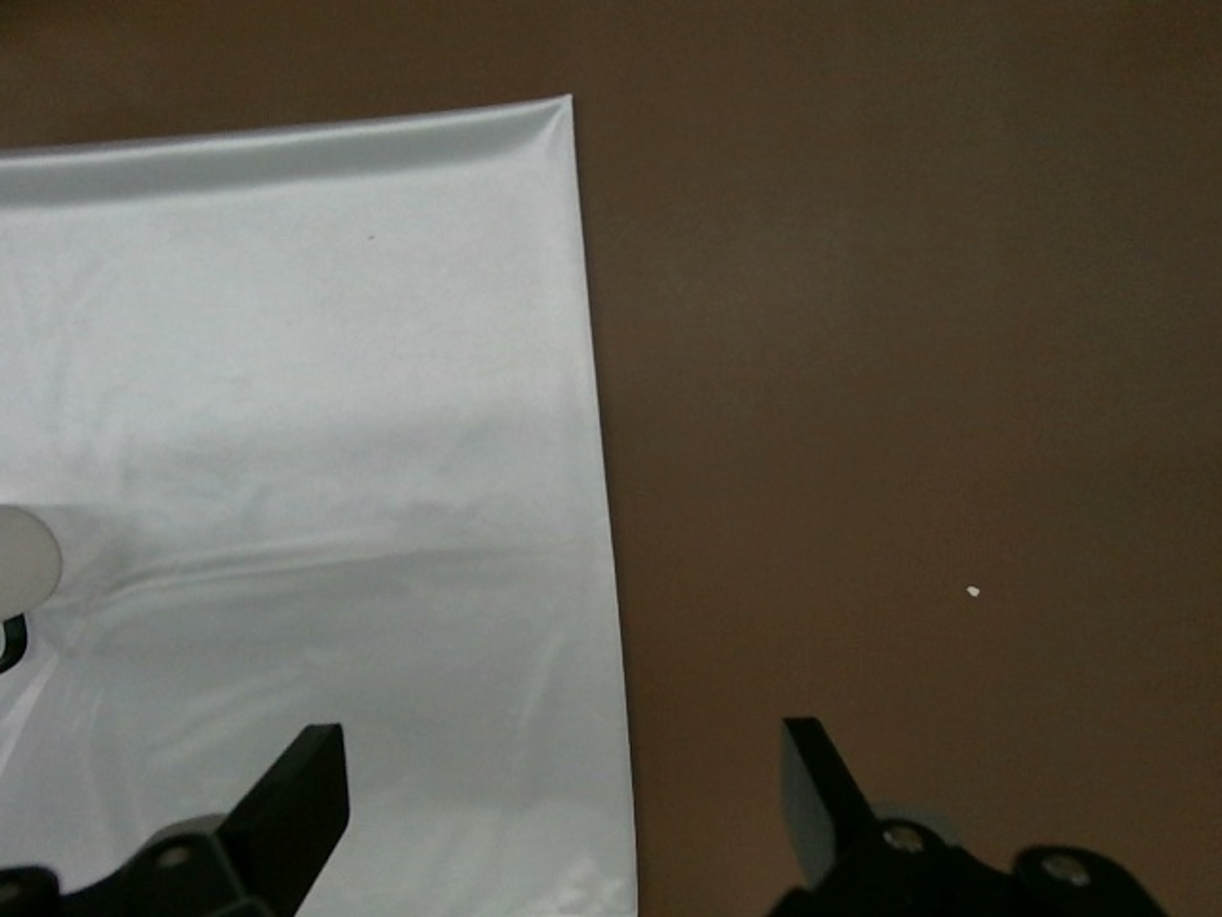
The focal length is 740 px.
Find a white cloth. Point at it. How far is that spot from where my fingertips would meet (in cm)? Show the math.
Where the fingertips would meet: pixel (567, 730), depth ≈ 16.4 cm
White cloth: pixel (298, 409), depth ≈ 57.3 cm
Forward = object depth - fingertip depth = 57.3 - 16.4 = 40.9 cm
Right of the fingertips ≈ -23.6 cm
Down from the fingertips ≈ -10.0 cm
Straight-line distance = √(forward² + right² + down²) = √(40.9² + (-23.6)² + (-10.0)²) = 48.3 cm
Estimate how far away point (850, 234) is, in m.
0.561
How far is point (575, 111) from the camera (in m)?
0.545
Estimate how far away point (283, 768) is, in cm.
13.0
